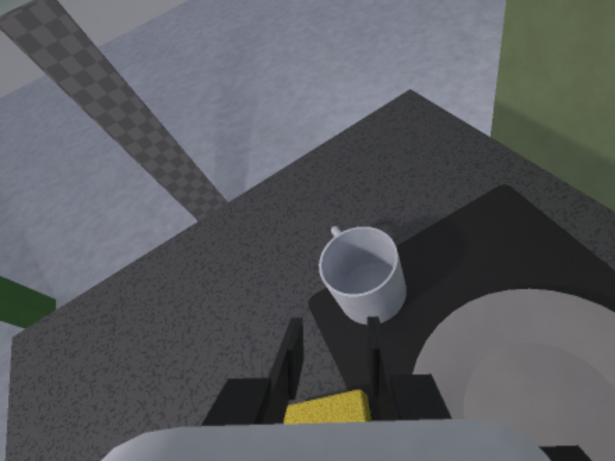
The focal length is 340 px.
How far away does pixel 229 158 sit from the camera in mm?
1947

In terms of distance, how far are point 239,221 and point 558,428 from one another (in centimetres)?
52.0

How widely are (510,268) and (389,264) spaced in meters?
0.153

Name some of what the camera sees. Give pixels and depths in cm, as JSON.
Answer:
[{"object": "mug", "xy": [364, 271], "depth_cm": 45.6}, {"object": "plate", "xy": [604, 410], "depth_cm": 27.3}]

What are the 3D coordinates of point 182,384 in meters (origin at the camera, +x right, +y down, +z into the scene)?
(-0.159, 0.204, 0.461)

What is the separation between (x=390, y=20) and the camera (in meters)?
2.273

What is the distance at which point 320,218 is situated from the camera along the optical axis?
0.546m

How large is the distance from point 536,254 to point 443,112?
1.056 feet

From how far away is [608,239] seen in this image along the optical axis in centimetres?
36.2

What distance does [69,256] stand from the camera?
190.6 cm

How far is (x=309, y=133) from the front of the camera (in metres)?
1.843

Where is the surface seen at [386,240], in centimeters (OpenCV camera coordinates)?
(9.5, 1.3, 38.8)

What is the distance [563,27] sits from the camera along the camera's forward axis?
565 millimetres

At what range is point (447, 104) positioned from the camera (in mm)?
1611
